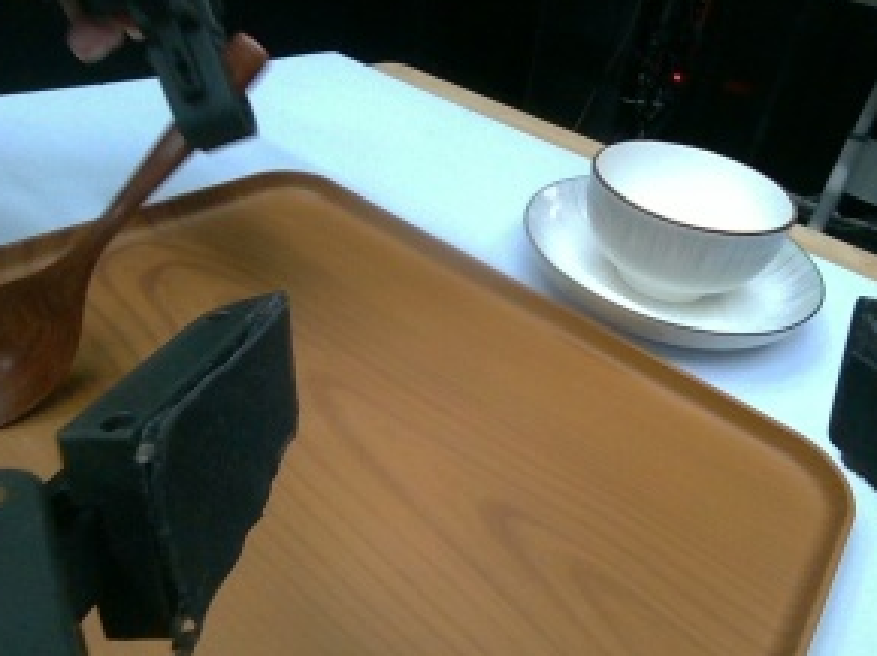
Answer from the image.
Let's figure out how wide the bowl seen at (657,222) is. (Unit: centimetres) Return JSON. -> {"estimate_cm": 10.3}
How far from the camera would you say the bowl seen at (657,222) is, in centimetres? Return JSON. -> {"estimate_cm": 32.5}
